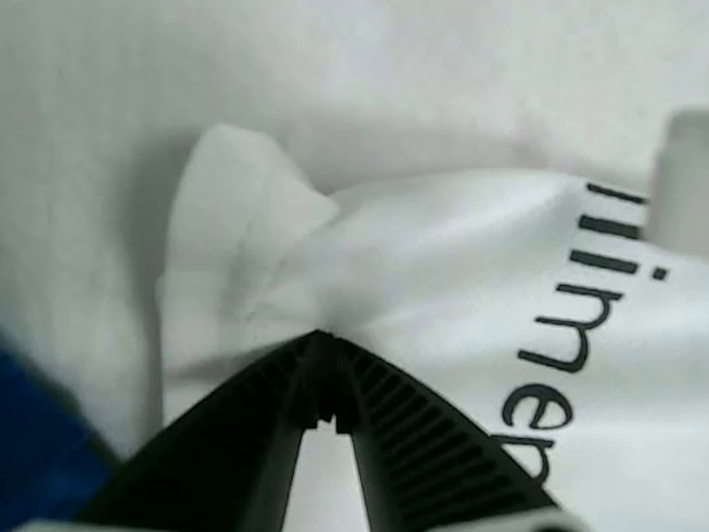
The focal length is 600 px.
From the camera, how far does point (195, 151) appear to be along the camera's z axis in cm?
12.5

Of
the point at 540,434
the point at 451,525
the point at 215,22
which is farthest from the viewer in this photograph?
the point at 540,434

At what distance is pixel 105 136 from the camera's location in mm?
125

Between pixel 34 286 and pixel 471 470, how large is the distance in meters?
0.098

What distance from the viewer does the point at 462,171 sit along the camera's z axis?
13.4cm

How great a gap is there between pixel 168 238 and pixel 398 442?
0.216ft

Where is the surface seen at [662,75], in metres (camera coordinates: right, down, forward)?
(0.069, -0.042, 0.135)

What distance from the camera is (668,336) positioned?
0.489 feet

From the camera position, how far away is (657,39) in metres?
0.133

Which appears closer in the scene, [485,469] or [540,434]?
[485,469]

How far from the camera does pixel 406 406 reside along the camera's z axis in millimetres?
107

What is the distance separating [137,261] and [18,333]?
0.029 metres

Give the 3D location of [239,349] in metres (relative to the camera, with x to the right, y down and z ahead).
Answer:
(-0.026, 0.019, 0.136)

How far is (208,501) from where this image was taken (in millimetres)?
85

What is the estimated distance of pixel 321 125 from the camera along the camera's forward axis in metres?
0.132

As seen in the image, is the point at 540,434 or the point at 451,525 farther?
the point at 540,434

